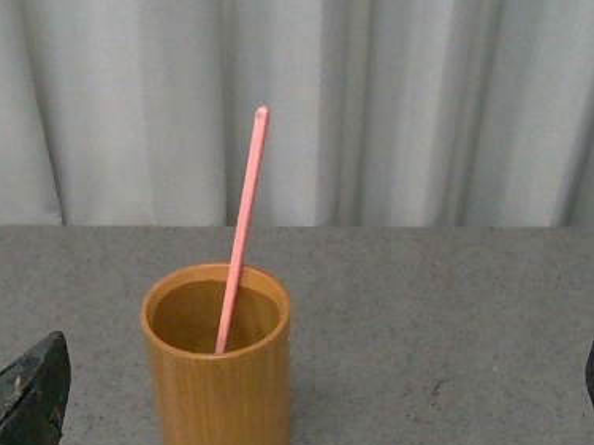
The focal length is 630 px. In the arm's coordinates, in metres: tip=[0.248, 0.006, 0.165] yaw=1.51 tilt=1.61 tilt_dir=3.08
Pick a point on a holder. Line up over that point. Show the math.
Holder: at (220, 387)
Going straight down, the gripper lands: below the picture
Gap right in the picture: about -0.036 m
Gap up in the picture: about 0.164 m
Picture right, in the arm's axes = (cos(yaw), sin(yaw)) = (cos(1.51), sin(1.51)) = (0.061, 0.998)
Picture up, in the arm's axes = (-sin(yaw), cos(yaw)) = (-0.998, 0.061)
Move = gap right * picture right + gap up * picture up = -0.036 * (0.061, 0.998) + 0.164 * (-0.998, 0.061) = (-0.166, -0.026) m
Target = tip + move = (0.248, 0.006) + (-0.166, -0.026) = (0.082, -0.020) m
Distance to move = sqrt((-0.166)^2 + (-0.026)^2) = 0.168 m
Lined up before moving (within 0.02 m)? 0.168 >= 0.02, so no
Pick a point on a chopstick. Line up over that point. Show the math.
Chopstick: at (241, 227)
Going straight down, the gripper lands: below the picture
Gap right in the picture: about -0.027 m
Gap up in the picture: about 0.243 m
Picture right, in the arm's axes = (cos(yaw), sin(yaw)) = (cos(1.51), sin(1.51)) = (0.061, 0.998)
Picture up, in the arm's axes = (-sin(yaw), cos(yaw)) = (-0.998, 0.061)
Move = gap right * picture right + gap up * picture up = -0.027 * (0.061, 0.998) + 0.243 * (-0.998, 0.061) = (-0.244, -0.012) m
Target = tip + move = (0.248, 0.006) + (-0.244, -0.012) = (0.004, -0.006) m
Distance to move = sqrt((-0.244)^2 + (-0.012)^2) = 0.244 m
Lined up before moving (within 0.02 m)? 0.244 >= 0.02, so no
